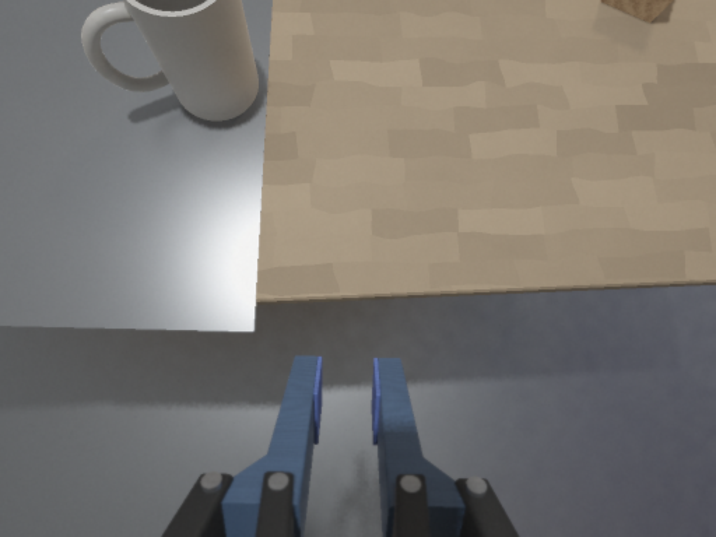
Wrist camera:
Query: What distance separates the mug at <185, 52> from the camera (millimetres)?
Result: 269 mm.
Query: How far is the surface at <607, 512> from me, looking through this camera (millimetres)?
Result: 1055 mm.
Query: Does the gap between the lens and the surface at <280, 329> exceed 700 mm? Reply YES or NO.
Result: YES.
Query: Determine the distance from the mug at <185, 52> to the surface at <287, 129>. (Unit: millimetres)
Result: 102 mm.
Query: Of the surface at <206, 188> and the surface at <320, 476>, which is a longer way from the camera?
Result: The surface at <320, 476>.
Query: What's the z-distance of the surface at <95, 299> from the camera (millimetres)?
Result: 323 mm.
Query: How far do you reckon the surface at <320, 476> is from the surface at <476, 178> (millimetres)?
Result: 860 mm.
